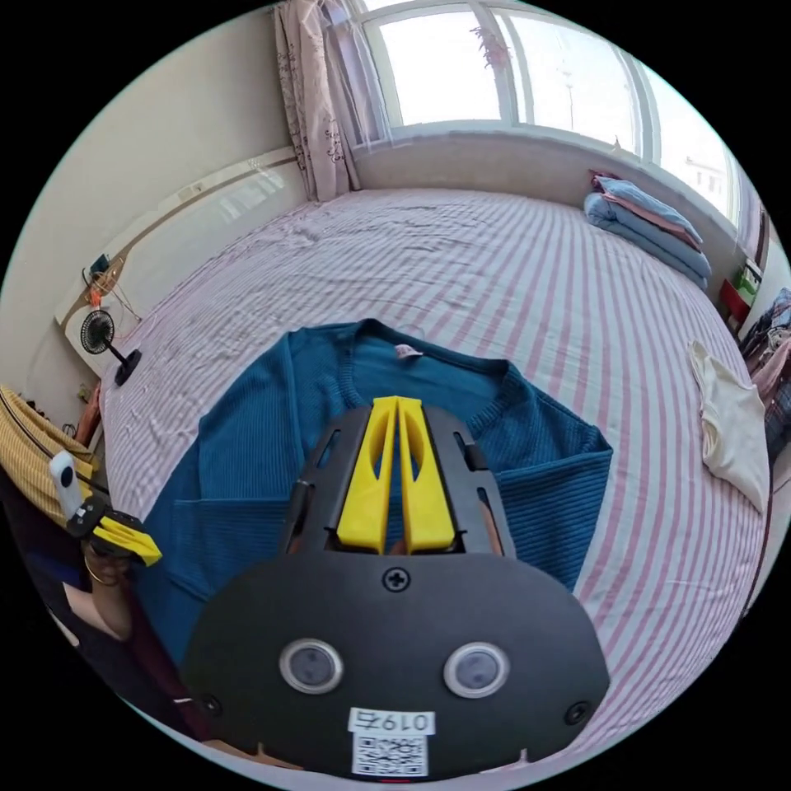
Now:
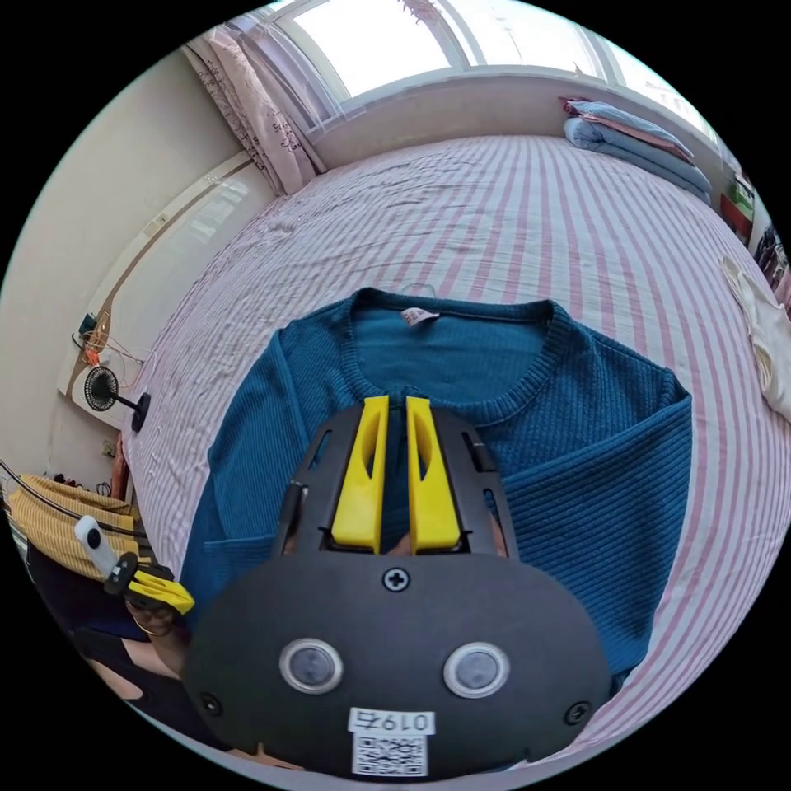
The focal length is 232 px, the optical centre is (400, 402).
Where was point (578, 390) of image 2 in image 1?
[514, 429]
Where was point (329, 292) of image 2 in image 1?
[339, 311]
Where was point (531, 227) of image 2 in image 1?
[516, 296]
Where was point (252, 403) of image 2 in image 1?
[253, 388]
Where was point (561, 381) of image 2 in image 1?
[505, 421]
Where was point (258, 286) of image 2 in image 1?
[274, 284]
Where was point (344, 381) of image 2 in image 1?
[338, 389]
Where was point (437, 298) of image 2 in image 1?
[425, 341]
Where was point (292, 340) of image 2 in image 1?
[300, 344]
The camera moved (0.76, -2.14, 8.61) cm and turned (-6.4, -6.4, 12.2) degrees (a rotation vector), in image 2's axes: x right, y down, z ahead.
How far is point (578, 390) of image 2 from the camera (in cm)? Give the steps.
Same point in image 1: (514, 429)
Lens distortion: too large to triangulate
Depth by eye ≈ 21.6 cm
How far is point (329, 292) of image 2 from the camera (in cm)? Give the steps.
Same point in image 1: (339, 311)
Lens distortion: too large to triangulate
Depth by eye ≈ 48.4 cm
